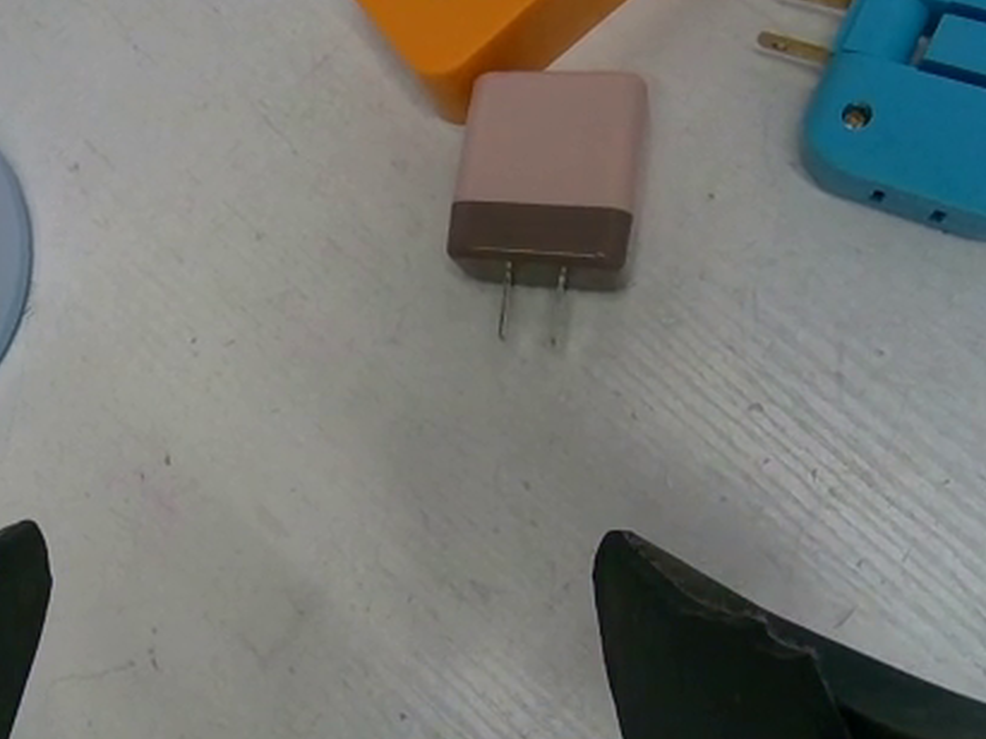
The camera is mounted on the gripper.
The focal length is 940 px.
1. Were the blue adapter at (970,61) swapped with the pink-brown charger at (550,173), would the blue adapter at (970,61) move toward the left side of the frame?
yes
2. Is the pink-brown charger at (550,173)'s center x pixel coordinate less than the blue adapter at (970,61)'s?
yes
